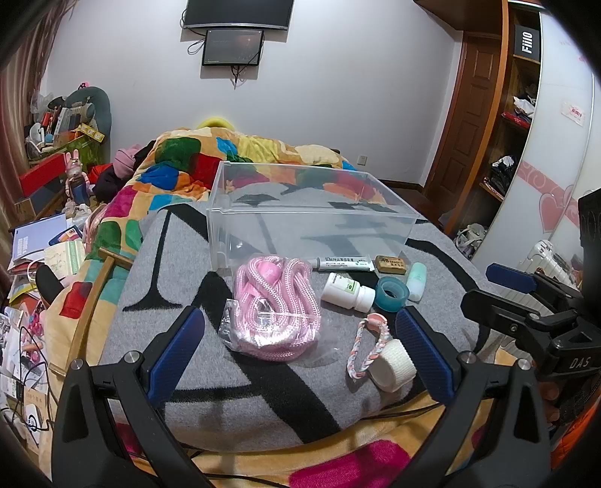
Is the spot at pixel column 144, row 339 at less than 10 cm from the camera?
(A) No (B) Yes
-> (A)
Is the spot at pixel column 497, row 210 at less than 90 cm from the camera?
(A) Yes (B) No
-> (B)
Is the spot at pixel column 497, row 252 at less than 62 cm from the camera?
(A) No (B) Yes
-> (A)
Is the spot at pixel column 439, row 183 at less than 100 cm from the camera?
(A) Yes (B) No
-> (B)
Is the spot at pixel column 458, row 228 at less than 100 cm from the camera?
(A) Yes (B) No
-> (B)
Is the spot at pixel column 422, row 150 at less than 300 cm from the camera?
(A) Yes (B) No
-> (A)
